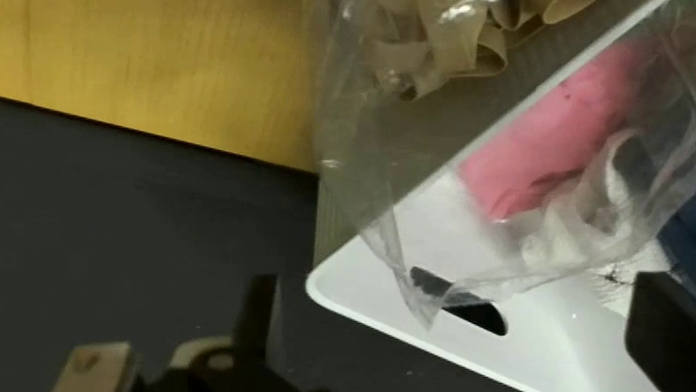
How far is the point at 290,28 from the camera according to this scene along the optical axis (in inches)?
16.83

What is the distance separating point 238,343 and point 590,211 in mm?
372

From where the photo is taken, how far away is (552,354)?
0.49 m

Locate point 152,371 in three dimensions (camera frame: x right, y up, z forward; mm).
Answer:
(-133, -120, 435)

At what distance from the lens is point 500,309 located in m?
0.49

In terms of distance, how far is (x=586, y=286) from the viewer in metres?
0.51

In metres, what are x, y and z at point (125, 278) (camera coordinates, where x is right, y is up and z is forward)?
(-0.161, -0.059, 0.463)

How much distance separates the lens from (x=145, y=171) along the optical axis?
504 mm

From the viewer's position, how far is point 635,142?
1.358 feet

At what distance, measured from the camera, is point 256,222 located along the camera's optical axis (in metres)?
0.52

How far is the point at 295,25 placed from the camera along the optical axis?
0.43 m

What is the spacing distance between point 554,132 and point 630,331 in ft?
1.05

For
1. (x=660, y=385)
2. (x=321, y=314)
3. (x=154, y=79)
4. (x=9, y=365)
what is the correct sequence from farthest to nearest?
(x=321, y=314) → (x=154, y=79) → (x=9, y=365) → (x=660, y=385)

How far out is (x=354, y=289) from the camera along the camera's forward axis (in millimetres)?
398

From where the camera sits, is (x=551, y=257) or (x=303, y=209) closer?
(x=551, y=257)

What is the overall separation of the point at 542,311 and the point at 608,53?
20.7 cm

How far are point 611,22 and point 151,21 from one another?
289mm

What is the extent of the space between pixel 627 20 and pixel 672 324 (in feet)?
0.46

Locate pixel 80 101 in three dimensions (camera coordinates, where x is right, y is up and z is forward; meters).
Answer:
(-0.192, 0.068, 0.468)

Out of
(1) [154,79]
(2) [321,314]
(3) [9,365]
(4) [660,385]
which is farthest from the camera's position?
(2) [321,314]

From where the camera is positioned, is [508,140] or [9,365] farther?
[508,140]

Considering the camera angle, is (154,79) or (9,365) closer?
(9,365)

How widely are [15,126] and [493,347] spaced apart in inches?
15.09
